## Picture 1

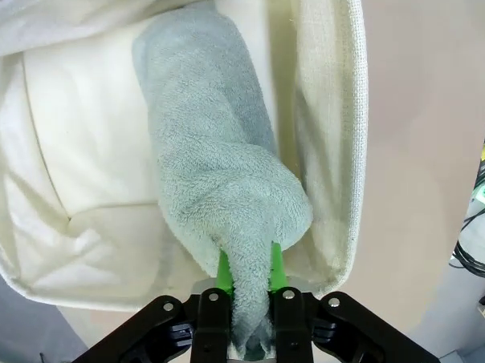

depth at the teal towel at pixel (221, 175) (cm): 15
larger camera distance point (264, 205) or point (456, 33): point (456, 33)
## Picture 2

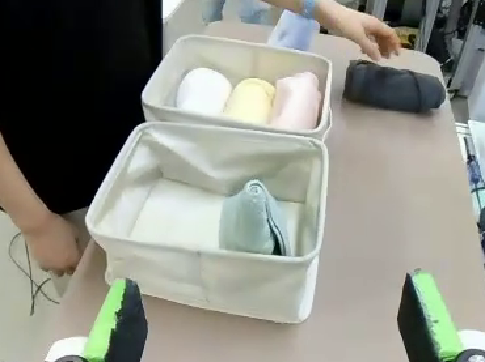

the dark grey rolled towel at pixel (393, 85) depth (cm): 90
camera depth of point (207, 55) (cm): 85
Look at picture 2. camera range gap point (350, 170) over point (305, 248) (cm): 23
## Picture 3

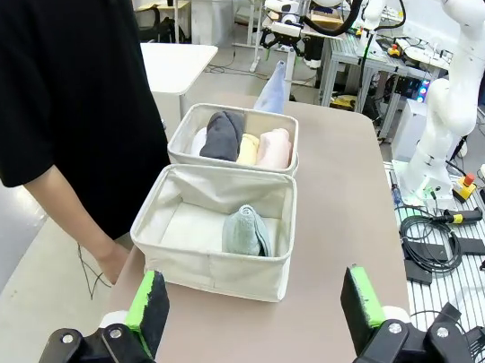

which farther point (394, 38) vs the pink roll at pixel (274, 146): point (394, 38)
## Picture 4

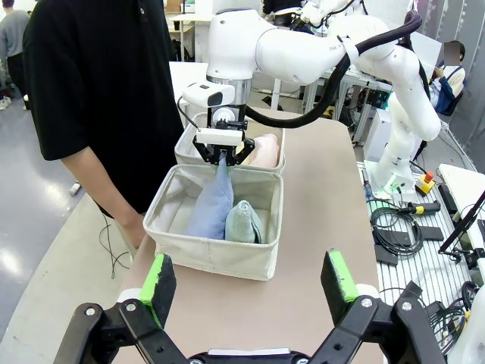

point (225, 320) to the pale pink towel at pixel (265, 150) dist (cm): 46
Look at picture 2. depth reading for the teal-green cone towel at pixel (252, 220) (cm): 51
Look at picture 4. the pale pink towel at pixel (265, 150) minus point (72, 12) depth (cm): 39
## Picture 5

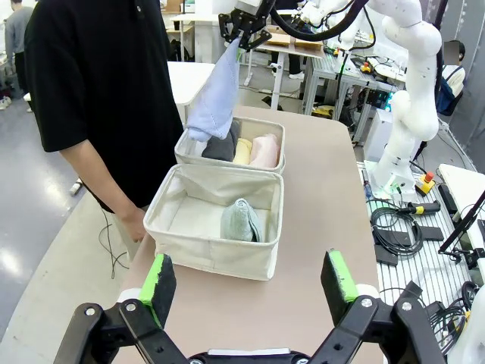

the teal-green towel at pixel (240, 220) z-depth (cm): 52
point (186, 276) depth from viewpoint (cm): 59
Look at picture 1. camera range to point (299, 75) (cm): 17
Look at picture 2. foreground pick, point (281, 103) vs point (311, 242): point (311, 242)
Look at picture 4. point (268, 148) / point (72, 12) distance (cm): 61
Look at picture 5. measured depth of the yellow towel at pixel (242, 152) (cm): 80
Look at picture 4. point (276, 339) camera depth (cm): 49
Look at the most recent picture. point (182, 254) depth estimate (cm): 57
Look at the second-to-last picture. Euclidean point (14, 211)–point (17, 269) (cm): 59
